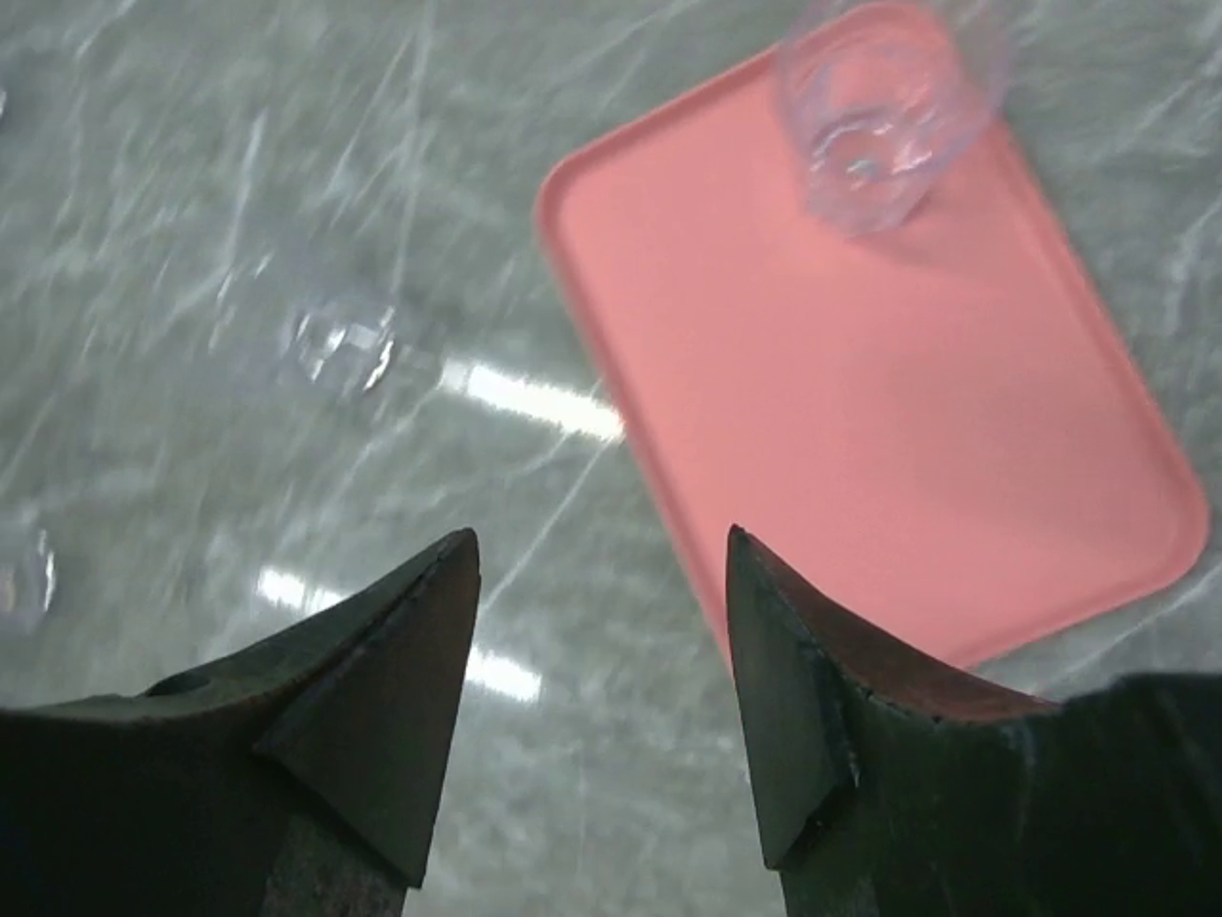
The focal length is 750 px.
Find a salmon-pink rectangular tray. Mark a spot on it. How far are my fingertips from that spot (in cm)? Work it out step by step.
Where the fingertips would meet: at (598, 548), depth ≈ 14.9 cm
Salmon-pink rectangular tray: at (913, 402), depth ≈ 35.7 cm
Forward = object depth − fingertip depth = 35.7 − 14.9 = 20.8 cm
Right of the fingertips ≈ 14.3 cm
Down from the fingertips ≈ -4.4 cm
Straight-line distance = √(forward² + right² + down²) = √(20.8² + 14.3² + (-4.4)²) = 25.6 cm
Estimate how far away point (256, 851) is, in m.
0.065
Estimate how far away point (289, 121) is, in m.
0.435
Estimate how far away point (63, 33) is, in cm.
47.1
